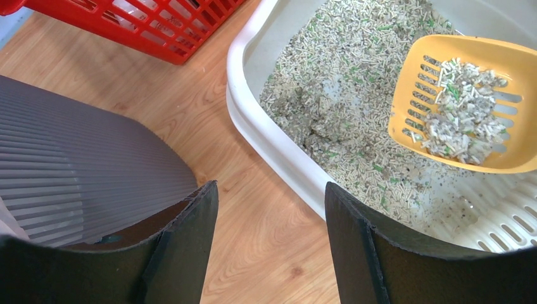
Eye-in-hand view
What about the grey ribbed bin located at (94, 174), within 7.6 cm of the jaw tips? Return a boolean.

false

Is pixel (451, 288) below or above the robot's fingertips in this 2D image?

below

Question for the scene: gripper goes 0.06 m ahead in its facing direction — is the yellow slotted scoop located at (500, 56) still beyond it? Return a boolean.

true

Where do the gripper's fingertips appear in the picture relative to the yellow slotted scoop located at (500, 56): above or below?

below

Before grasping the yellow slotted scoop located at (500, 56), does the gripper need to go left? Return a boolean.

false

